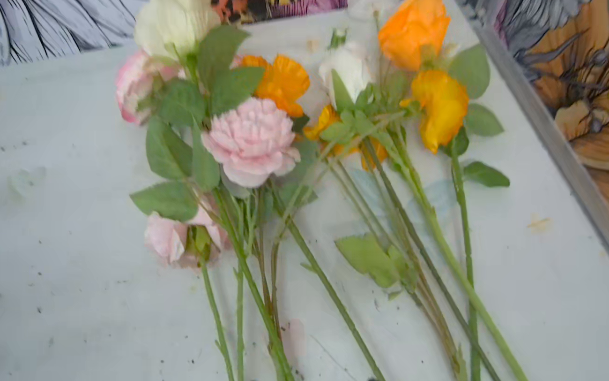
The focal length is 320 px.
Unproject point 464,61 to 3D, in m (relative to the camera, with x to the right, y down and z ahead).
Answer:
(0.159, -0.118, 0.319)

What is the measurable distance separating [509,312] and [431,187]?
0.118 metres

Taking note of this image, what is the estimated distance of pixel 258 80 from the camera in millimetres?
242

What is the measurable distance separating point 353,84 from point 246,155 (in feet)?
0.412

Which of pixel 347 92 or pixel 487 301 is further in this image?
pixel 347 92

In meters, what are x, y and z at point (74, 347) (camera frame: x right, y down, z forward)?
(-0.182, 0.117, 0.245)

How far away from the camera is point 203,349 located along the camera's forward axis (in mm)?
239

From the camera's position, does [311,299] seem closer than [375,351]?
No

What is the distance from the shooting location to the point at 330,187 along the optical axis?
304mm

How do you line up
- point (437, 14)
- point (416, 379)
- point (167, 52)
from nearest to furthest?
point (416, 379)
point (167, 52)
point (437, 14)

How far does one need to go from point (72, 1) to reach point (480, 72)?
459 mm

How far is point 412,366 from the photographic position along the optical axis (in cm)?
22.6

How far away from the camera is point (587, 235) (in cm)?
26.9

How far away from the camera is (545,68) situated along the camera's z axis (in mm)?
392

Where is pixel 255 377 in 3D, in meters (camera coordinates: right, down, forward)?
(-0.037, 0.132, 0.228)

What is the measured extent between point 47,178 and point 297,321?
0.286m

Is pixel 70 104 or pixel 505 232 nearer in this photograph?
pixel 505 232

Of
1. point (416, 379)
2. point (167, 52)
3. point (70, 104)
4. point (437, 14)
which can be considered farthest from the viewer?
point (70, 104)

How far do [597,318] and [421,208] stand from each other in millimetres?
155

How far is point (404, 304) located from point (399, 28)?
9.42 inches

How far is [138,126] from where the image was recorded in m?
0.350

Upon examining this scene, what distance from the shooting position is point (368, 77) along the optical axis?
0.291 metres

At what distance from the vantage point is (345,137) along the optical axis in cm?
28.5
